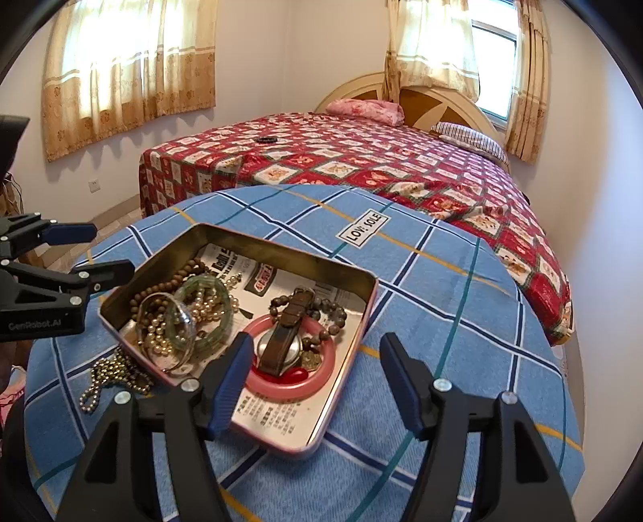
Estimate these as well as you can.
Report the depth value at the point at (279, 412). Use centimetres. Around 15 centimetres
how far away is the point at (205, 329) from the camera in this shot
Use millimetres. Around 195 millimetres
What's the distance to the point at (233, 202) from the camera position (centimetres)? Around 35 centimetres
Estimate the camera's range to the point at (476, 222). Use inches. Around 15 inches
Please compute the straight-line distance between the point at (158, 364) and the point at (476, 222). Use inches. Around 20 inches
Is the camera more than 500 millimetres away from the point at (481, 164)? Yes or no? Yes
